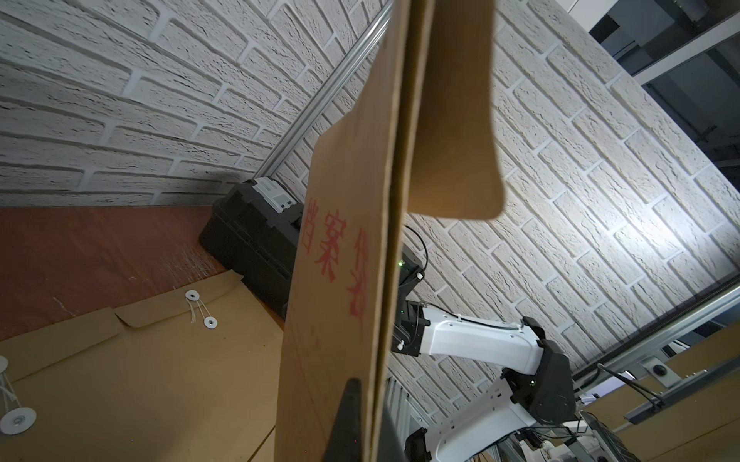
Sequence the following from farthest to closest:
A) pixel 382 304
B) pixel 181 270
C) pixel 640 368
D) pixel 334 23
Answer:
pixel 640 368
pixel 334 23
pixel 181 270
pixel 382 304

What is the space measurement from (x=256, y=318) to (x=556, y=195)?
780mm

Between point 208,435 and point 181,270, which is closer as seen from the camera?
point 208,435

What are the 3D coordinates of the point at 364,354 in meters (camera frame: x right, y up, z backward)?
(0.000, -0.034, -0.081)

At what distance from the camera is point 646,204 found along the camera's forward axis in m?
0.62

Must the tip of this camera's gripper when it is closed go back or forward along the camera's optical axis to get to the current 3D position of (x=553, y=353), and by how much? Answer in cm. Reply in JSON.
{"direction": "forward", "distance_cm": 29.1}

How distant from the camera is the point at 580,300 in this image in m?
0.68

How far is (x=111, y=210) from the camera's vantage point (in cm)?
50.0

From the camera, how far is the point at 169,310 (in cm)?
45.1

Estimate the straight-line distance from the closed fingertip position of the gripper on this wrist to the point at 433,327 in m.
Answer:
0.35

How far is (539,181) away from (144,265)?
0.89m

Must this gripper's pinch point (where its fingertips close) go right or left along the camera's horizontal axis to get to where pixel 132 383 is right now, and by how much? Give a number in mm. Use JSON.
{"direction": "left", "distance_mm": 314}

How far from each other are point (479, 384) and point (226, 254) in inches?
30.83

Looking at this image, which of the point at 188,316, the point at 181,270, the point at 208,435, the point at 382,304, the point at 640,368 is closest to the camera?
the point at 382,304

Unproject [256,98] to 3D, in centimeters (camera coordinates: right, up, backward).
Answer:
(-25.3, 30.6, -60.6)

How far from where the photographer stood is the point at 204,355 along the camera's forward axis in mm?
444

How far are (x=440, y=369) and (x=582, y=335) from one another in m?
0.39

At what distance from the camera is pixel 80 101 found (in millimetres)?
371

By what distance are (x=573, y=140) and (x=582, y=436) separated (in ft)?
2.52

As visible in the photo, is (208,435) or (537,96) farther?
(537,96)

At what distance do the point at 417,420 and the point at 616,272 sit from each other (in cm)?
66.3

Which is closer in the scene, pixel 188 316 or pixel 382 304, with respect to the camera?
pixel 382 304

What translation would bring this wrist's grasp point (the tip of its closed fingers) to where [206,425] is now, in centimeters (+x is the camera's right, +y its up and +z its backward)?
(-23.2, -20.7, -28.5)

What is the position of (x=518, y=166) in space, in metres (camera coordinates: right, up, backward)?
(0.398, 0.173, -0.671)

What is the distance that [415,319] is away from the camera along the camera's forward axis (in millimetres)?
421

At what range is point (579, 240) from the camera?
0.66 metres

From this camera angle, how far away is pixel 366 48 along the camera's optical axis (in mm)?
711
